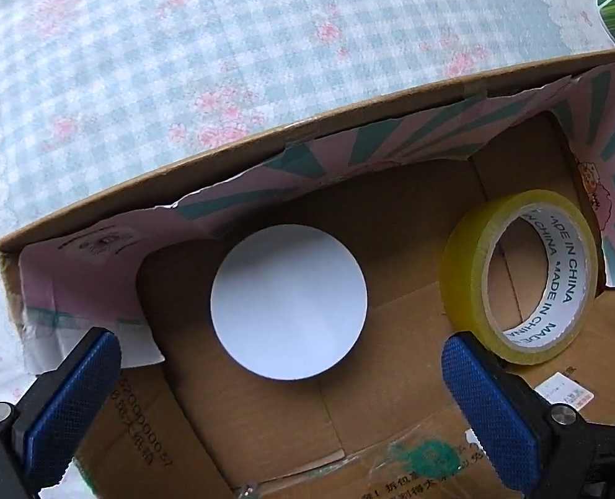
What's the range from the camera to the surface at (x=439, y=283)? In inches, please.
8.4 in
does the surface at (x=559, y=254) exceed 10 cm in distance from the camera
Yes
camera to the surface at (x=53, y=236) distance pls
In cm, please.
10.6 cm
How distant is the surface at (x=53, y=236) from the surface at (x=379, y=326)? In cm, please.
16.8 cm
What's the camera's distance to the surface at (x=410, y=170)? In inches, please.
8.2 in
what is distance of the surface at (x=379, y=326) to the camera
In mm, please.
209 mm
